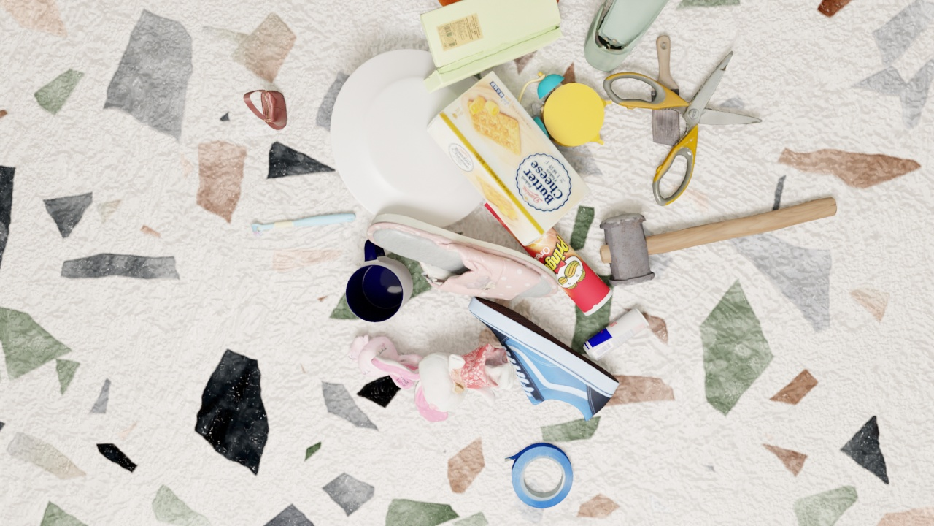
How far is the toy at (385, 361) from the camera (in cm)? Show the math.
Edge pixels: (349, 351), (419, 376)
Physical span ≈ 10.9 cm
Span in pixels = sqrt((419 - 349)^2 + (376 - 351)^2) = 74 px
Focal length ≈ 670 px
Depth = focal length * physical span / span in pixels = 670 * 10.9 / 74 = 98.7 cm
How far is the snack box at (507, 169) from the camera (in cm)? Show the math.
Edge pixels: (457, 97), (560, 219)
Physical span ≈ 21.0 cm
Span in pixels = sqrt((560 - 457)^2 + (219 - 97)^2) = 160 px
Depth = focal length * physical span / span in pixels = 670 * 21.0 / 160 = 87.9 cm
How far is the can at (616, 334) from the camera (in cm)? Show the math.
Edge pixels: (586, 353), (643, 315)
Physical span ≈ 9.8 cm
Span in pixels = sqrt((643 - 586)^2 + (353 - 315)^2) = 69 px
Depth = focal length * physical span / span in pixels = 670 * 9.8 / 69 = 95.2 cm
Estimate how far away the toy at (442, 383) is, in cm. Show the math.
Edge pixels: (371, 365), (506, 352)
Physical span ≈ 18.7 cm
Span in pixels = sqrt((506 - 371)^2 + (365 - 352)^2) = 136 px
Depth = focal length * physical span / span in pixels = 670 * 18.7 / 136 = 92.1 cm
